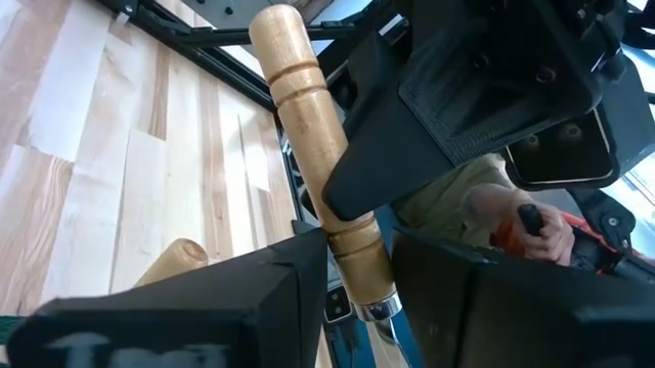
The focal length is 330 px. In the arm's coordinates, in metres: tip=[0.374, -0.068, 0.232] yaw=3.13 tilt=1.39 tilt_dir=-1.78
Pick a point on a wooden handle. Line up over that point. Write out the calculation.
Wooden handle: at (308, 113)
Where the gripper would land: (360, 244)
Error right in the image: about -0.040 m
Error up in the image: about 0.015 m
Image right, in the arm's axes = (cos(yaw), sin(yaw)) = (cos(3.13), sin(3.13)) = (-1.000, 0.012)
Image up, in the arm's axes = (-sin(yaw), cos(yaw)) = (-0.012, -1.000)
Move = error right * image right + error up * image up = -0.040 * (-1.000, 0.012) + 0.015 * (-0.012, -1.000) = (0.040, -0.015) m
Target = tip + move = (0.374, -0.068) + (0.040, -0.015) = (0.414, -0.083) m
Distance to move = sqrt(0.040^2 + (-0.015)^2) = 0.043 m
Lined up already (within 0.02 m)? 0.043 >= 0.02, so no
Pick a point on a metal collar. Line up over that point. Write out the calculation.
Metal collar: at (380, 309)
Where the gripper would land: (360, 244)
Error right in the image: about 0.013 m
Error up in the image: about -0.015 m
Image right, in the arm's axes = (cos(yaw), sin(yaw)) = (cos(3.13), sin(3.13)) = (-1.000, 0.012)
Image up, in the arm's axes = (-sin(yaw), cos(yaw)) = (-0.012, -1.000)
Move = error right * image right + error up * image up = 0.013 * (-1.000, 0.012) + (-0.015) * (-0.012, -1.000) = (-0.013, 0.015) m
Target = tip + move = (0.374, -0.068) + (-0.013, 0.015) = (0.361, -0.053) m
Distance to move = sqrt((-0.013)^2 + 0.015^2) = 0.01985 m
Lined up already (within 0.02 m)? 0.01985 < 0.02, so yes
